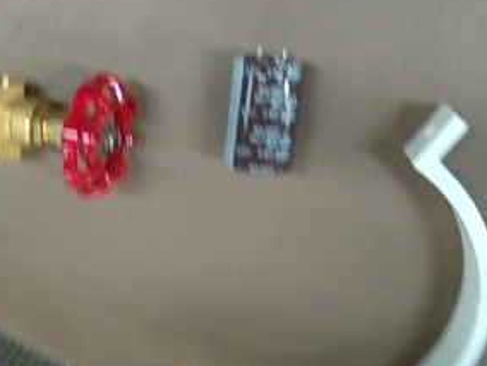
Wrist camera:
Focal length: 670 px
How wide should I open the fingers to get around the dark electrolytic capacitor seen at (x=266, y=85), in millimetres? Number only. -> 26
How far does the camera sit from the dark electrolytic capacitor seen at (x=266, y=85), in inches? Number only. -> 10.4
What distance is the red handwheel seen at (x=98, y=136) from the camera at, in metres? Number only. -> 0.267
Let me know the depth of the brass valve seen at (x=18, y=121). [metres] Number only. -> 0.286
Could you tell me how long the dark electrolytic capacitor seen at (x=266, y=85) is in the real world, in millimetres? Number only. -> 48
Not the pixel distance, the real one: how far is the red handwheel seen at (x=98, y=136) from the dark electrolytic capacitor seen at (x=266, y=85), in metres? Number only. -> 0.070
